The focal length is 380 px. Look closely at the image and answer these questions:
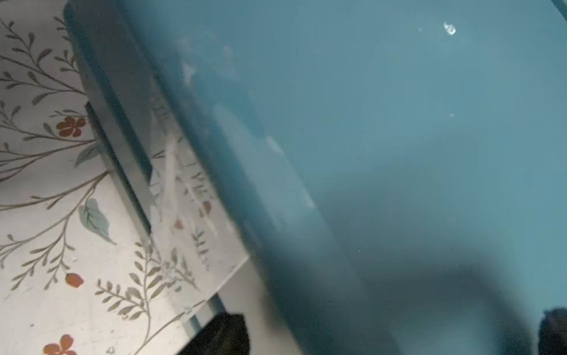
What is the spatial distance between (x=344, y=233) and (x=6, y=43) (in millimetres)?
322

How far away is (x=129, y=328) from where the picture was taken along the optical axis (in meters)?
0.279

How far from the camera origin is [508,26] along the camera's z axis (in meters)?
0.136

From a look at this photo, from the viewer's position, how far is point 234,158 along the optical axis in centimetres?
8.0

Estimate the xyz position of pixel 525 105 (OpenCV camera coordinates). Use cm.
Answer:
(8.6, -2.3, 12.0)

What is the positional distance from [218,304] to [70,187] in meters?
0.207

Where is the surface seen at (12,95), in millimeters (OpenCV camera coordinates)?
(-174, -56, 308)

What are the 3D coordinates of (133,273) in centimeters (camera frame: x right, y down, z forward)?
(-8.8, 5.3, 28.8)

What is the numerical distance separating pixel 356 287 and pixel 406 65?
66 mm

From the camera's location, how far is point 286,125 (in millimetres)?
95

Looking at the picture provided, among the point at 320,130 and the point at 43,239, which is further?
the point at 43,239

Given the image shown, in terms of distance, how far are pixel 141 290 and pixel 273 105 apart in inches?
8.74

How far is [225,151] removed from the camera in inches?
3.18

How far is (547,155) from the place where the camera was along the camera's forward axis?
0.115m

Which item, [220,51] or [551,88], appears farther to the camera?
[551,88]

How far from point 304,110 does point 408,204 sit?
3.4 centimetres

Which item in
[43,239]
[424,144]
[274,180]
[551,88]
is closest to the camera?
[274,180]

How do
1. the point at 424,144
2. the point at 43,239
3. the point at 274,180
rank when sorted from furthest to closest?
1. the point at 43,239
2. the point at 424,144
3. the point at 274,180

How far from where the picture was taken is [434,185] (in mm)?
99

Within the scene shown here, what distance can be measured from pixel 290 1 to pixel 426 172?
0.193ft

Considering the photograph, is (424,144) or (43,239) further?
(43,239)

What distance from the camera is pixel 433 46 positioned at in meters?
0.117

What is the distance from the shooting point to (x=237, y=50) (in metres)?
0.098
